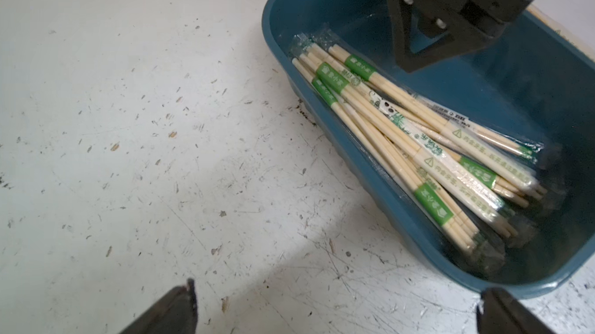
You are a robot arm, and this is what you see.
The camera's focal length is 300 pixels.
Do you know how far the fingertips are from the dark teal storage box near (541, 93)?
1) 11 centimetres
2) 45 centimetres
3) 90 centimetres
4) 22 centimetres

4)

